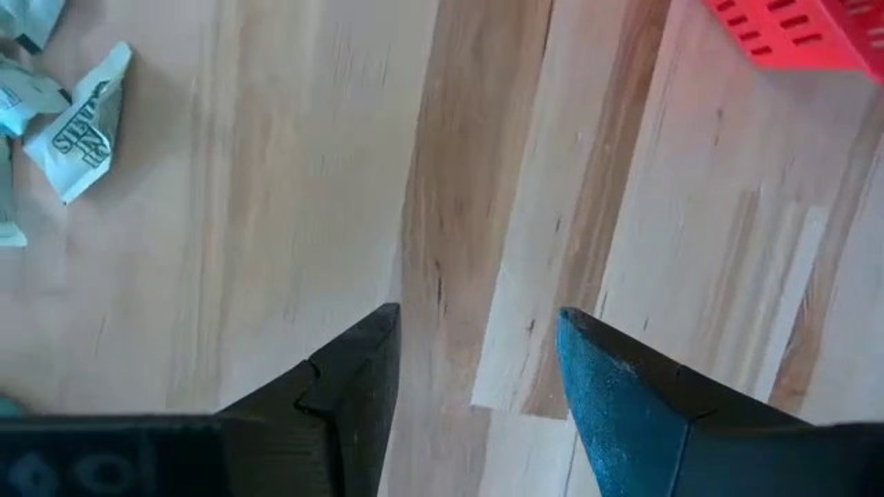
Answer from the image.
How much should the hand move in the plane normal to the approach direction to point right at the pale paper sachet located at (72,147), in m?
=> left by 0.157 m and up by 0.035 m
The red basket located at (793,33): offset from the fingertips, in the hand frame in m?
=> right by 0.100 m, up by 0.073 m and forward by 0.060 m
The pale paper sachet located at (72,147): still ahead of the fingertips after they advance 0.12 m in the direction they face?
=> no
